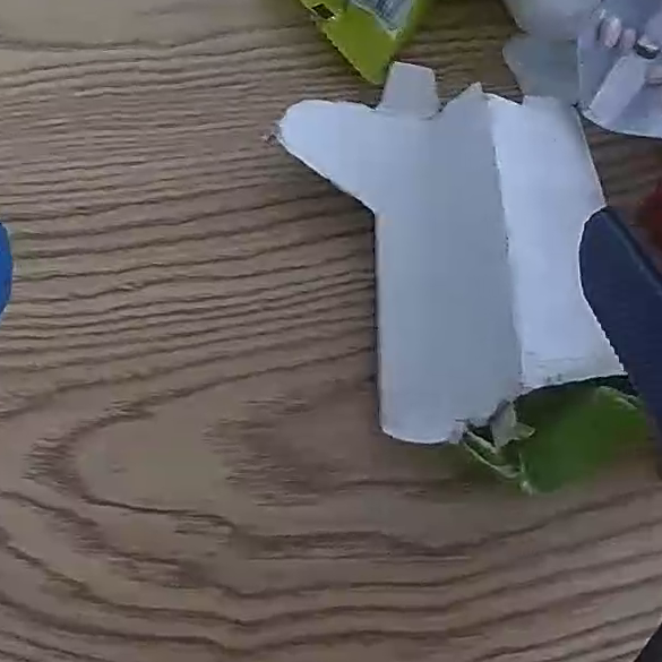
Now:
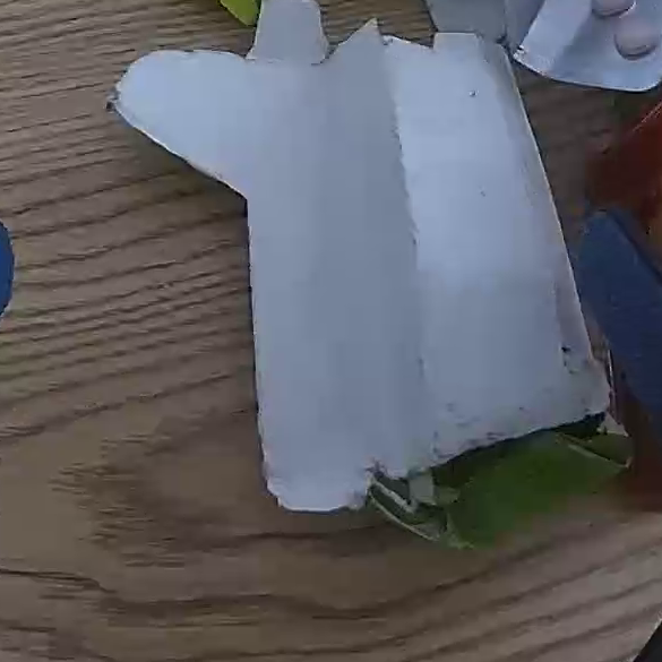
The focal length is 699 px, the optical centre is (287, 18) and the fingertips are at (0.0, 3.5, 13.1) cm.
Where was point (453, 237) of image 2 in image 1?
[537, 239]
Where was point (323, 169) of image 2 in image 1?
[438, 193]
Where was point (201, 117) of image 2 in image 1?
[343, 151]
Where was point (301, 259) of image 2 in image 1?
[420, 262]
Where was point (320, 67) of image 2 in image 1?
[435, 119]
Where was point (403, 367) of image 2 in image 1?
[497, 331]
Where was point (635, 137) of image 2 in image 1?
out of view
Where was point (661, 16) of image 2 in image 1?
out of view
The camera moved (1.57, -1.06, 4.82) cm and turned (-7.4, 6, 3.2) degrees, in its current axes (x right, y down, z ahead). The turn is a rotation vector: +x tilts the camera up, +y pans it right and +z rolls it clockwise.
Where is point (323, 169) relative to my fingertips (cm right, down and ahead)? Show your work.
Match in image 1: (438, 193)
Lens distortion: small
Corrected for the turn = (438, 193) rotated by (7.4, -6, -3.2) degrees = (367, 91)
Parallax in y = 91 - 169 = -78 px
Pixels from centre = 91 - 18 = 73 px
Depth = (focal length * move down - pixels from centre * move ahead) / parallax = (699 * (-1.06) - 73 * 4.82) / (-78) = (-740.94 - 351.86) / (-78) = -1092.8 / (-78) = 14.0 cm
Right of the camera = (x - centre x) * depth / focal length = (323 - 287) * 14.0 / 699 = 0.7 cm
Down from the camera = (y - centre y) * depth / focal length = (169 - 18) * 14.0 / 699 = 3.0 cm
Offset = (right, down, depth) - fingertips = (0.7, 3.0, 14.0) - (0.0, 3.5, 13.1) = (0.7, -0.5, 0.9) cm
Would closing now pinch that exact spot? maybe
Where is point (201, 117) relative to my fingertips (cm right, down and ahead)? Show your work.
Match in image 1: (343, 151)
Lens distortion: small
Corrected for the turn = (343, 151) rotated by (7.4, -6, -3.2) degrees = (274, 58)
Parallax in x = 274 - 201 = 73 px
Pixels from centre = 274 - 287 = -13 px
Depth = (focal length * move right - pixels from centre * move ahead) / parallax = (699 * 1.57 - (-13) * 4.82) / 73 = (1097.43 - (-62.66)) / 73 = 1160.09 / 73 = 15.9 cm
Right of the camera = (x - centre x) * depth / focal length = (201 - 287) * 15.9 / 699 = -2.0 cm
Down from the camera = (y - centre y) * depth / focal length = (117 - 18) * 15.9 / 699 = 2.3 cm
Offset = (right, down, depth) - fingertips = (-2.0, 2.3, 15.9) - (0.0, 3.5, 13.1) = (-2.0, -1.2, 2.8) cm
Would closing now pinch that exact spot? no
